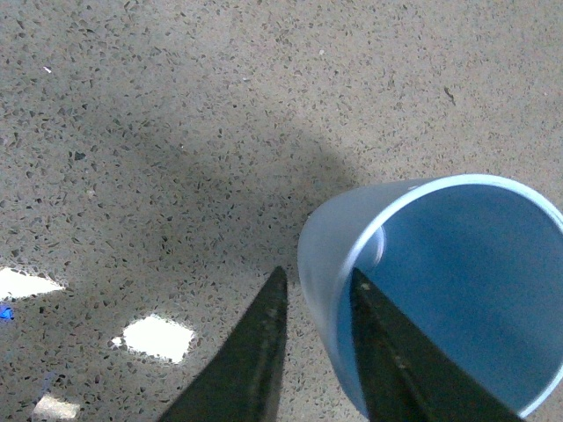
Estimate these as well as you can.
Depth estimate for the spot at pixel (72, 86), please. About 14.3 centimeters from the camera.
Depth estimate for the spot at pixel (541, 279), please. About 10.6 centimeters from the camera.
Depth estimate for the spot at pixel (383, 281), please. About 18.4 centimeters from the camera.
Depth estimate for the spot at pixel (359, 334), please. About 8.9 centimeters from the camera.
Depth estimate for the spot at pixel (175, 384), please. About 16.0 centimeters from the camera.
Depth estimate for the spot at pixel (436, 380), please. About 6.2 centimeters from the camera.
